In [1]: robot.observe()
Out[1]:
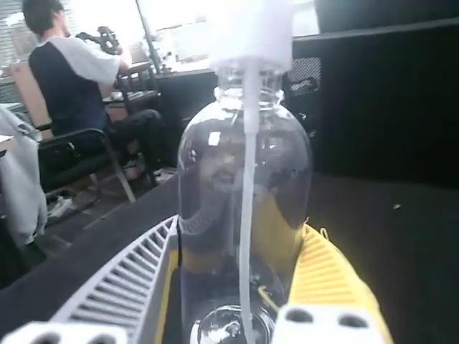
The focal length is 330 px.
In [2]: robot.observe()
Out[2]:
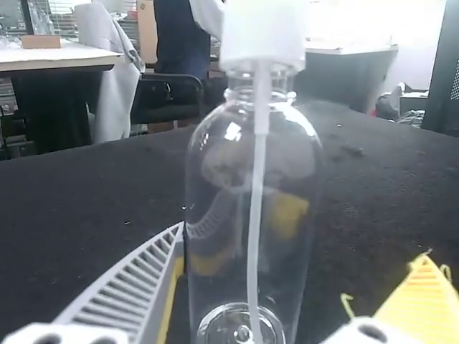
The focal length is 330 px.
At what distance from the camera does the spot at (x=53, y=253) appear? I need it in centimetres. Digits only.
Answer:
19.4
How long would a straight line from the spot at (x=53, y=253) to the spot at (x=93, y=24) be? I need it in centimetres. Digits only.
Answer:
160.9
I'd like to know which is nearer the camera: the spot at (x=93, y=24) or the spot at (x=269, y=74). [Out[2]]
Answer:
spot at (x=269, y=74)
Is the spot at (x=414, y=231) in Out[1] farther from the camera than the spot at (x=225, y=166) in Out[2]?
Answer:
yes
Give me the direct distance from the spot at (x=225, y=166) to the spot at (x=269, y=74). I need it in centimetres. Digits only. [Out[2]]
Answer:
2.8
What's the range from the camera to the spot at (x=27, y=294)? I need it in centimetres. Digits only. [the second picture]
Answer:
16.5
